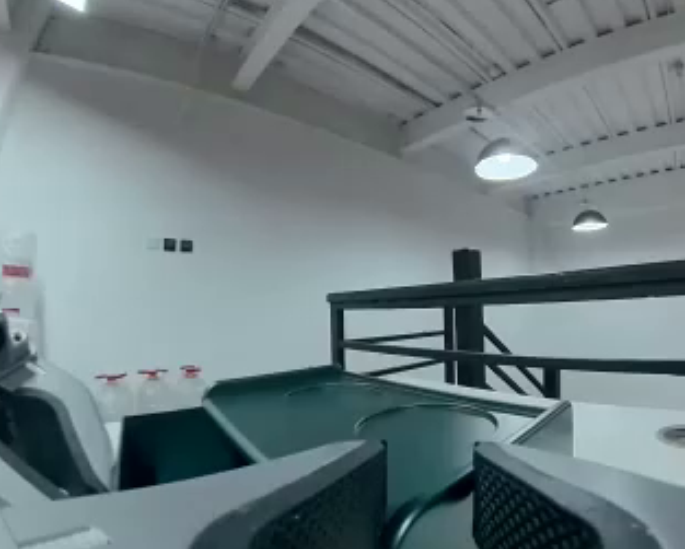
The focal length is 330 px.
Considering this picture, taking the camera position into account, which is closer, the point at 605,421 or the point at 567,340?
the point at 605,421

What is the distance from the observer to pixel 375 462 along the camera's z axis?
0.317ft

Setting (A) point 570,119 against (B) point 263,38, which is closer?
(B) point 263,38

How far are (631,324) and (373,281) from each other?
10.446 ft

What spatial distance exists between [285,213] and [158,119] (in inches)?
48.87

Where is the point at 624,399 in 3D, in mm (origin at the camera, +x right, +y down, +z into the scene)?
(3143, 1459, 2737)

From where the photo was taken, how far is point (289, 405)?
0.24m

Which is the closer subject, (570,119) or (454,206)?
(570,119)

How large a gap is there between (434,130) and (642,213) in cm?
329.4

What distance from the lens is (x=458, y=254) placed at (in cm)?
220.7

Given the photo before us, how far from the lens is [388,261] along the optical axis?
131.75 inches

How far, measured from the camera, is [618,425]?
0.27m

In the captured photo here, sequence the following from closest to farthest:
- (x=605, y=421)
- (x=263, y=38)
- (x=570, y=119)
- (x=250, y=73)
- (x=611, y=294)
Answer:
1. (x=605, y=421)
2. (x=611, y=294)
3. (x=263, y=38)
4. (x=250, y=73)
5. (x=570, y=119)

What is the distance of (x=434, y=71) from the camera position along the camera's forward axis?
2697 mm

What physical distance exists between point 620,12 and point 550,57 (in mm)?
697

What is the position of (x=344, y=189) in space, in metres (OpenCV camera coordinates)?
(0.006, -0.815, 3.153)

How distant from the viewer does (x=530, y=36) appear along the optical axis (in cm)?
202.9

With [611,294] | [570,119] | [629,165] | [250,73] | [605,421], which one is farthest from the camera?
[629,165]

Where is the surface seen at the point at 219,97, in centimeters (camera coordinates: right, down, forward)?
(-105.8, -144.2, 259.6)

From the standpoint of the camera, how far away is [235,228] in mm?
2630

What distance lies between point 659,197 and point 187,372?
19.039ft

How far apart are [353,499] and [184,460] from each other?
0.25 m

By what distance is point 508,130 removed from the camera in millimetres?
3272
